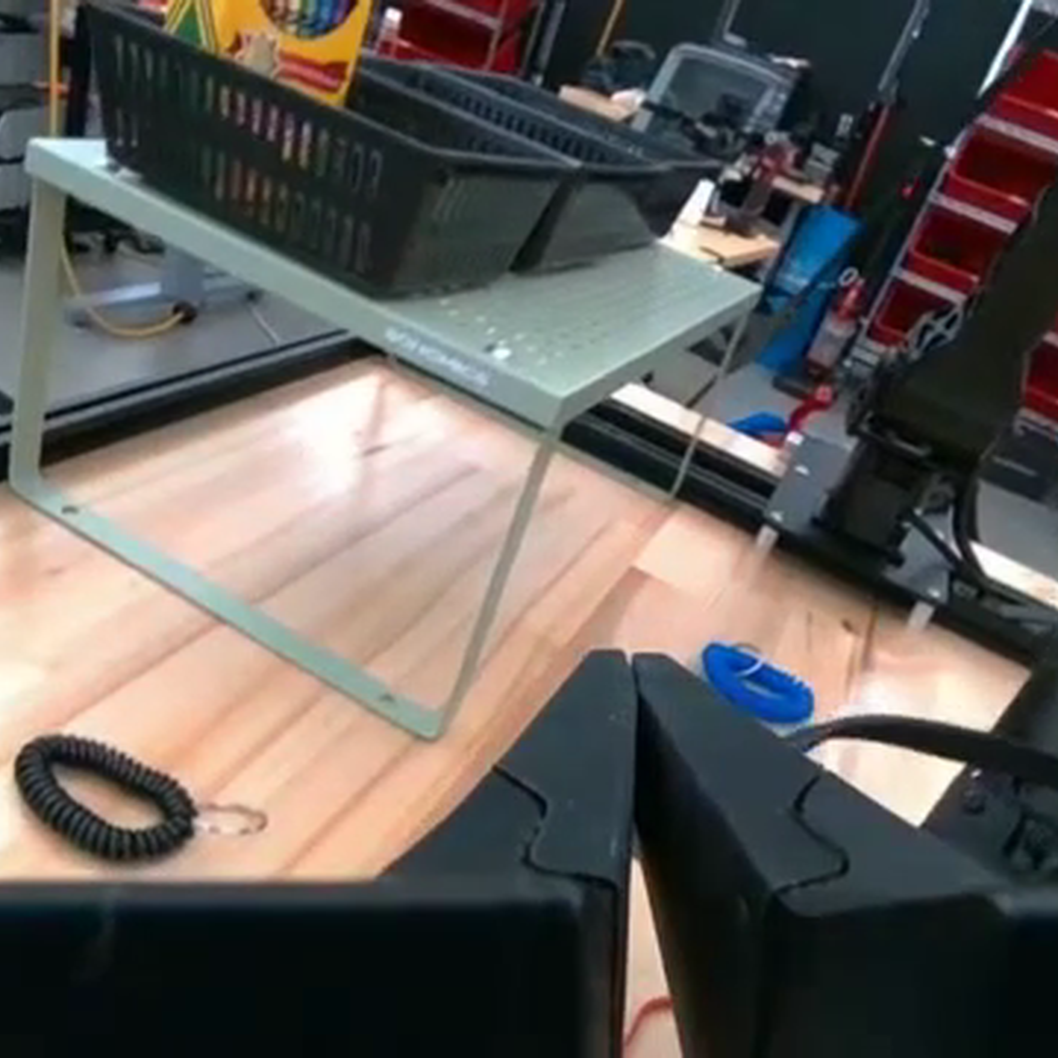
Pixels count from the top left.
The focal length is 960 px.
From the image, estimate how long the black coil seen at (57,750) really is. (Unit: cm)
5.9
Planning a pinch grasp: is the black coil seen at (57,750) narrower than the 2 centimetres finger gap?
No.
